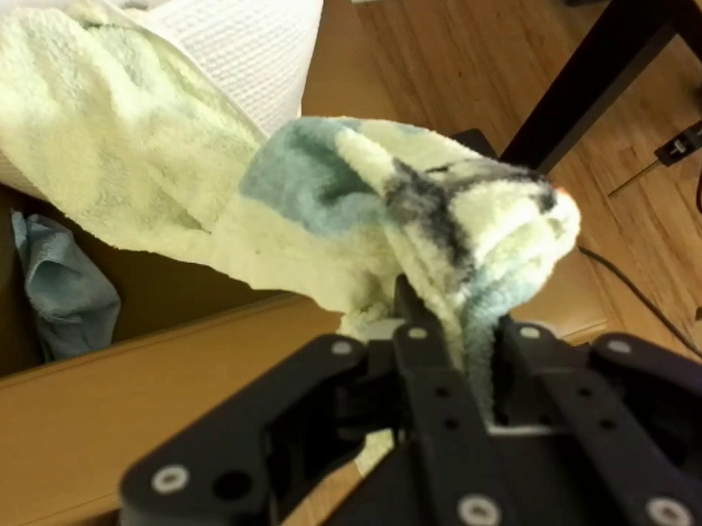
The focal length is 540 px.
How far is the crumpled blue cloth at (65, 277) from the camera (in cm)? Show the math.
Physical size: about 9.0 cm
Edges: (24, 290), (99, 268)
Size in pixels = sqrt((99 - 24)^2 + (290 - 268)^2) = 78 px
Depth = focal length * physical size / size in pixels = 540 * 9.0 / 78 = 62.3 cm
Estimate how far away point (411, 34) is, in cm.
137.4
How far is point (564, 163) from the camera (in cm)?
135.6
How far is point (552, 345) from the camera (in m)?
0.123
